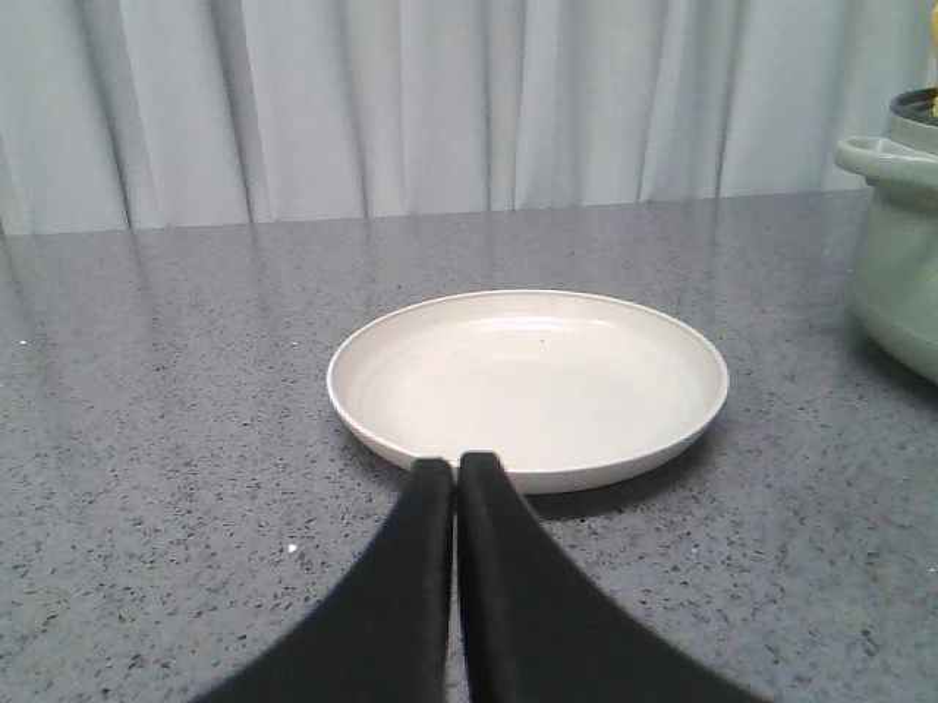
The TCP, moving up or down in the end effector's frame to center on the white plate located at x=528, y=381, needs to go 4.1 inches down.
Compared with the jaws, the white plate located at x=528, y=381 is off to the right.
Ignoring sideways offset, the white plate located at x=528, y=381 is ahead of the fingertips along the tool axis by 10.0 inches.
